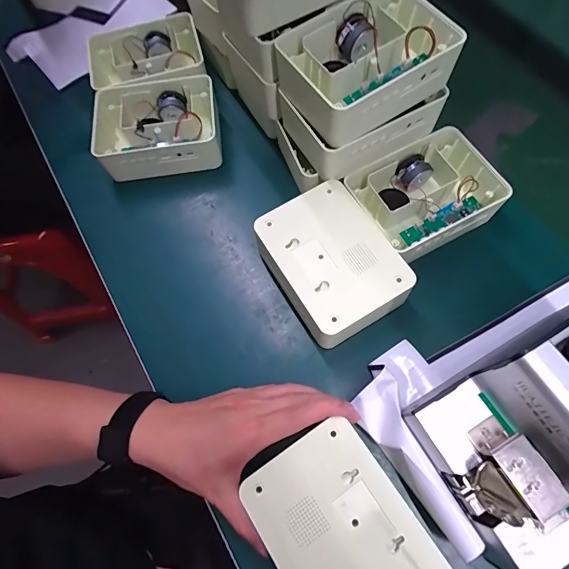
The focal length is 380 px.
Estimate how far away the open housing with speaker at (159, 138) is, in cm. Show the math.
Opposite edges: (90, 142), (219, 123)
Actual size ≈ 16.2 cm
Size in pixels = sqrt((219 - 90)^2 + (142 - 123)^2) = 130 px
Depth = focal length * actual size / size in pixels = 380 * 16.2 / 130 = 47.4 cm
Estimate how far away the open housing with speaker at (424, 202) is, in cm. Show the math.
Opposite edges: (376, 222), (489, 162)
Actual size ≈ 13.8 cm
Size in pixels = sqrt((489 - 376)^2 + (222 - 162)^2) = 128 px
Depth = focal length * actual size / size in pixels = 380 * 13.8 / 128 = 41.0 cm
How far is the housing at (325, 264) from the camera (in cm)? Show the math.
Opposite edges: (294, 198), (374, 321)
Actual size ≈ 14.8 cm
Size in pixels = sqrt((374 - 294)^2 + (321 - 198)^2) = 147 px
Depth = focal length * actual size / size in pixels = 380 * 14.8 / 147 = 38.3 cm
